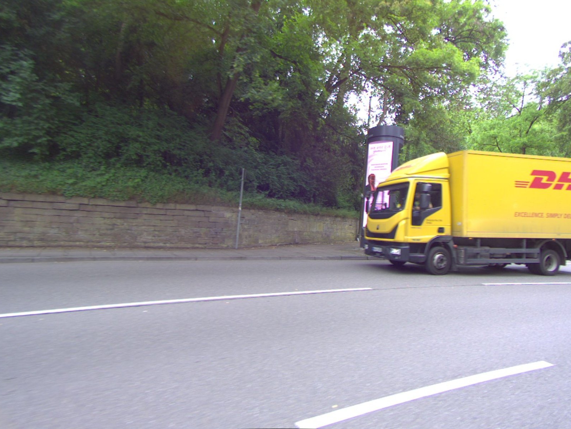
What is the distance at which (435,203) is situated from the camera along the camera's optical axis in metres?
8.86

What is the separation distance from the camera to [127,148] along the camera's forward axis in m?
12.6

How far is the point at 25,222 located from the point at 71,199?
53.6 inches

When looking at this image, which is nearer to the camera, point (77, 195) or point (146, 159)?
point (77, 195)

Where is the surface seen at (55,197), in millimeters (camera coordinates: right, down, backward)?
(-7079, -503, -10806)

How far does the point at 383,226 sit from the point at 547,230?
177 inches

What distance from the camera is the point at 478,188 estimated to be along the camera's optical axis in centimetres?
945

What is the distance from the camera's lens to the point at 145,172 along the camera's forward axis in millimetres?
12697

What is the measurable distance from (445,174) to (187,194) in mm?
8505

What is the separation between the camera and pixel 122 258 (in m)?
8.85

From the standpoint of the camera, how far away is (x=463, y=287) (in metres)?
7.33

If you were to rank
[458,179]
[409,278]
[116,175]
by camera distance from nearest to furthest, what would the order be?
[409,278]
[458,179]
[116,175]

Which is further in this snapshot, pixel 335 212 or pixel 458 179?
pixel 335 212

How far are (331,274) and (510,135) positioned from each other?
40231 millimetres

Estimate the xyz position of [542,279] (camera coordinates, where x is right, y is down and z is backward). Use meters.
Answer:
(6.40, 1.55, -8.78)

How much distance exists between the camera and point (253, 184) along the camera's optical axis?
15.3 metres

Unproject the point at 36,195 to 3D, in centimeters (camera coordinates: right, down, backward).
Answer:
(-751, -56, -1055)

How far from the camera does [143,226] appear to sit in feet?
39.1

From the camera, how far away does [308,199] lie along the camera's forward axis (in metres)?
19.4

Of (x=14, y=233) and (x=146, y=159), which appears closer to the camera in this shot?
(x=14, y=233)

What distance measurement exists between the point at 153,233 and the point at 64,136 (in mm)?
4135

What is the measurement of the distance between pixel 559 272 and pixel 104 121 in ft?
51.0

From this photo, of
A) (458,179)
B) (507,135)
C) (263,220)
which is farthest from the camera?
(507,135)
